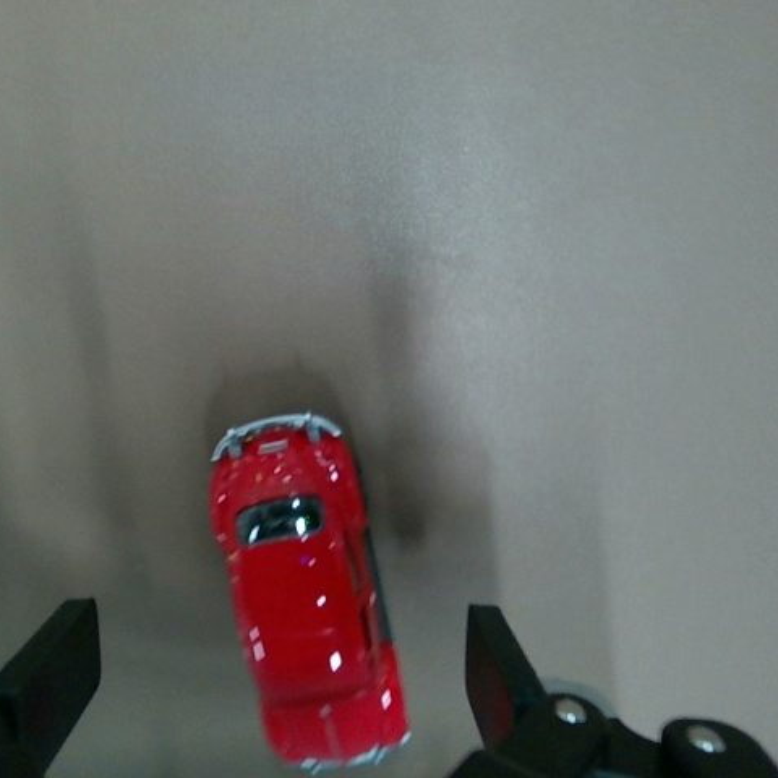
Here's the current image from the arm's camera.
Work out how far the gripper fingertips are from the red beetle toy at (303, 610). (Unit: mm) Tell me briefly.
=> From the end effector fingertips to the red beetle toy at (303, 610) it is 5mm.
